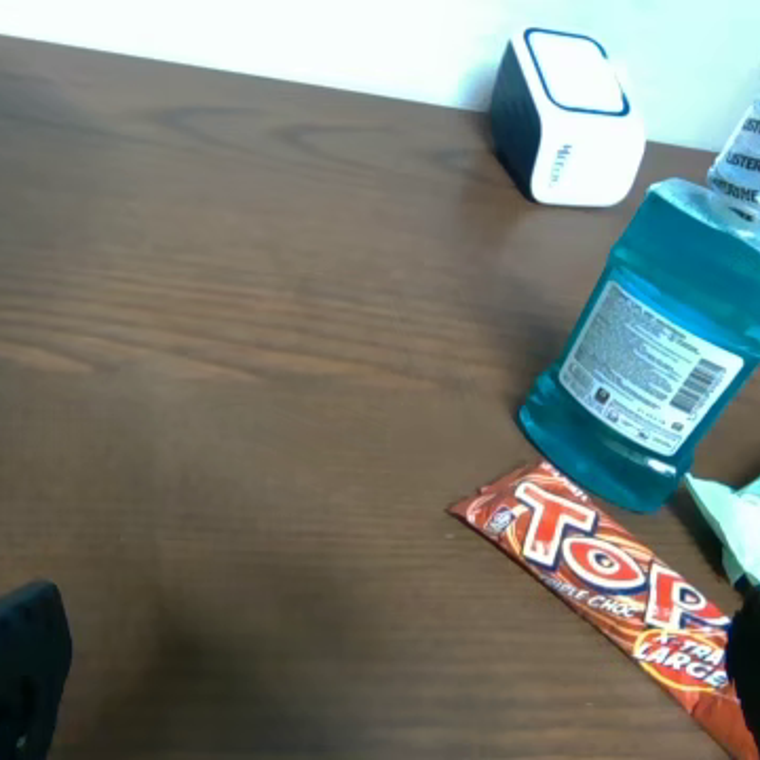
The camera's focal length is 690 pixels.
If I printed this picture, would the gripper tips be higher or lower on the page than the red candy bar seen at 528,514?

Lower

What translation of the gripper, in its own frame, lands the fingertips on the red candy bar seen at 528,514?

5.3 centimeters right, 9.5 centimeters down and 15.1 centimeters forward

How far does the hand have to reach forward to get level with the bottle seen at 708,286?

Roughly 15.8 centimeters

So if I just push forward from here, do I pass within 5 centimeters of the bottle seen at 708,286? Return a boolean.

False

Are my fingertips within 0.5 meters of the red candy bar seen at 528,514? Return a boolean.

True

